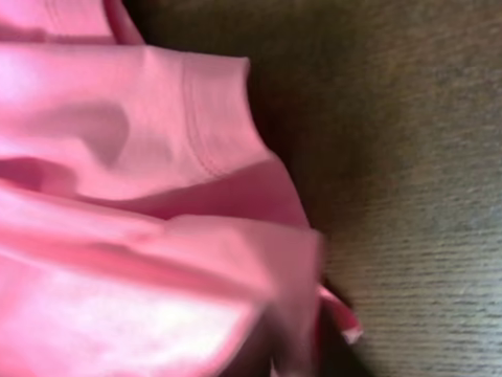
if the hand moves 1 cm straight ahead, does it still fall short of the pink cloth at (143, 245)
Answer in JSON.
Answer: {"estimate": true}
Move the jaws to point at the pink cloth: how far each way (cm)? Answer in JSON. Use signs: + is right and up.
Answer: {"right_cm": -5.2, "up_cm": 0.5}
